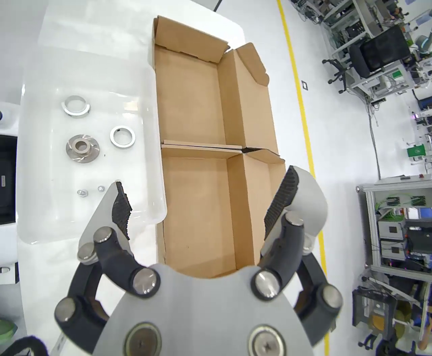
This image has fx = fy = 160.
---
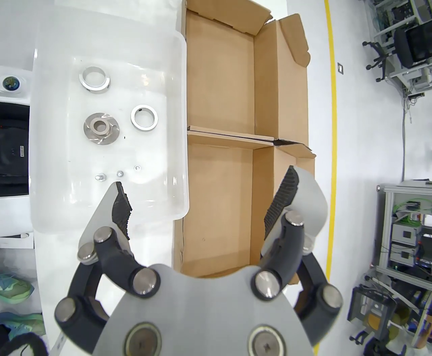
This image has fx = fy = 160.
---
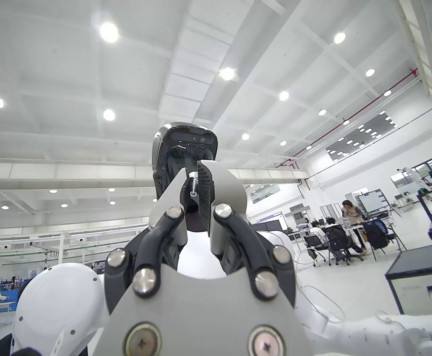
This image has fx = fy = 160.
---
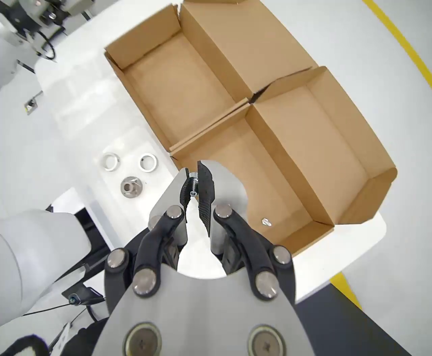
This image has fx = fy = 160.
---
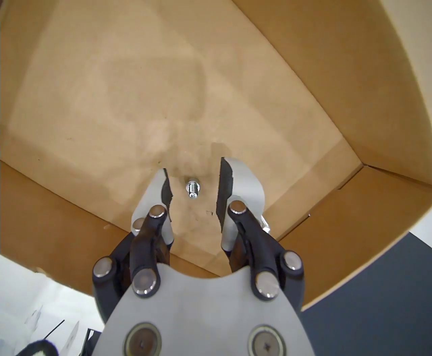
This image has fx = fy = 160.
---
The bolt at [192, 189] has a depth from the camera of 0.13 metres.
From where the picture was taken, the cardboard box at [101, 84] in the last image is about 0.11 metres away.
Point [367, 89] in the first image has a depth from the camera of 2.69 metres.
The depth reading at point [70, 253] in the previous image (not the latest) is 0.40 metres.
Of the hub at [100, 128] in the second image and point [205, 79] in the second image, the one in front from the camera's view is the hub at [100, 128] in the second image.
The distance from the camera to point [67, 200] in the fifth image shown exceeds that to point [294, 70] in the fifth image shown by 0.03 metres.
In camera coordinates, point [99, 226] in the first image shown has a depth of 0.08 metres.
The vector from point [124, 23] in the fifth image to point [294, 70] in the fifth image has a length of 0.12 metres.
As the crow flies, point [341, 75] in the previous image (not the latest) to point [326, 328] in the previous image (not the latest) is 1.44 metres.
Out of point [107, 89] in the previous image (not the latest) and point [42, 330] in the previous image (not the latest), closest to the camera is point [107, 89] in the previous image (not the latest).
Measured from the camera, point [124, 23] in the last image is 0.10 metres away.
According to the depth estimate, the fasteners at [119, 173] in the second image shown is 0.31 metres from the camera.
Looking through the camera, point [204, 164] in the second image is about 0.37 metres away.
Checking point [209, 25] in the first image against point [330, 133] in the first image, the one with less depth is point [209, 25] in the first image.
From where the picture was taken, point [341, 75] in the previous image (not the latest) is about 0.94 metres away.
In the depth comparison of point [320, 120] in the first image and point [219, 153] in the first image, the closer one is point [219, 153] in the first image.
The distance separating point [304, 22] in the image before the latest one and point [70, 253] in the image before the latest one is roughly 1.67 metres.
